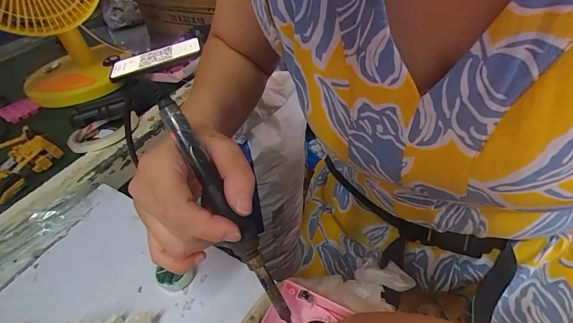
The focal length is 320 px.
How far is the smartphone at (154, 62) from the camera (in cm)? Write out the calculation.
Edges: (110, 73), (200, 44)
True size parallel to the image plane ≈ 17.2 cm
Size in the image = √((200 − 110)² + (73 − 44)²) = 95 px
Distance from the camera = focal length × true size / size in the image = 320 × 17.2 / 95 = 57.9 cm
